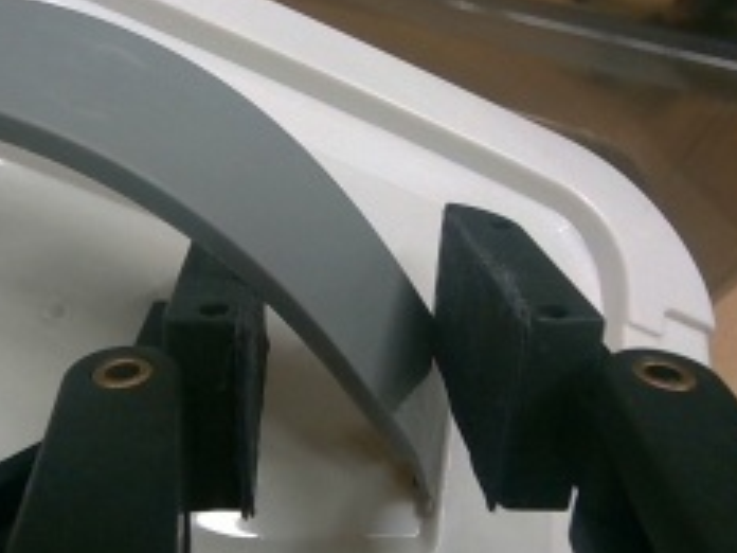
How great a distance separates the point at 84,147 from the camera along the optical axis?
6.9cm

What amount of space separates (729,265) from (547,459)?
0.771 ft

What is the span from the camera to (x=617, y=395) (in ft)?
0.232

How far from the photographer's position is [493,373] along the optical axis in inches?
3.38

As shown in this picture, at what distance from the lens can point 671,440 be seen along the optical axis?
0.212 ft

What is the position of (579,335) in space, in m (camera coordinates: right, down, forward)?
(0.022, 0.006, 0.078)

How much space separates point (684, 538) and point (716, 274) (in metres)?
0.256

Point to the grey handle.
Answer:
(93,112)

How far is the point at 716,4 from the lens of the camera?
0.333 metres

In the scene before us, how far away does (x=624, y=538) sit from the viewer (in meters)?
0.069

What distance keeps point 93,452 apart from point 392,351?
0.048 m

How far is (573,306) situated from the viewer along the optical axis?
8.0cm

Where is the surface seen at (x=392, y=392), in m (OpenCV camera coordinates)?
(0.003, 0.015, 0.095)

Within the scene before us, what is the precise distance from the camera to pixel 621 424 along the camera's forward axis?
69mm
